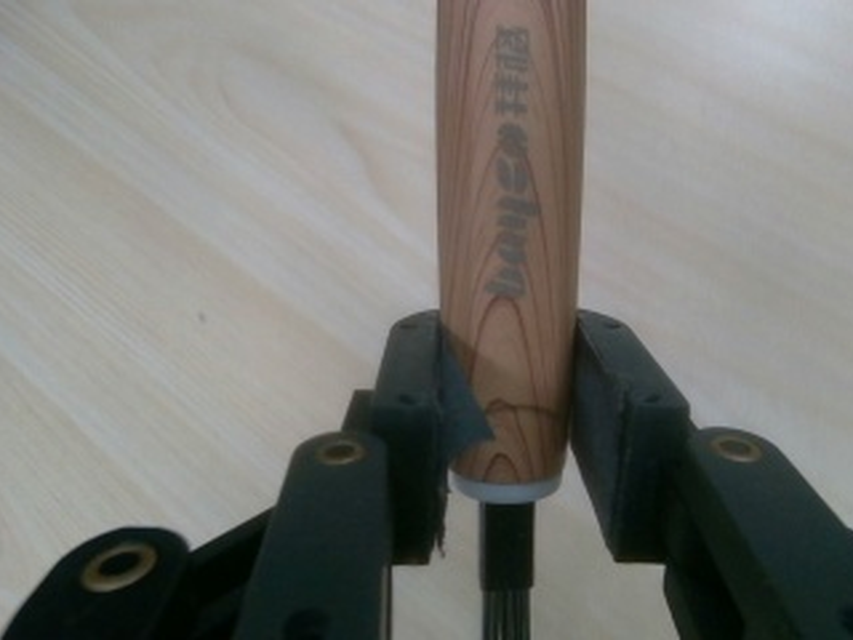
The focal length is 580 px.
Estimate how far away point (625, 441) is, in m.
0.074
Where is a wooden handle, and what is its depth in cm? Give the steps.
Position in the image: (510, 41)
Edge pixels: (441, 244), (577, 244)
Span in pixels = 577 − 441 = 136 px
True span ≈ 2.1 cm
Distance = focal length × true span / span in pixels = 580 × 2.1 / 136 = 9.0 cm
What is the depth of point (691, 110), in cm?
21.0
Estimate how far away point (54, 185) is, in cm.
23.6
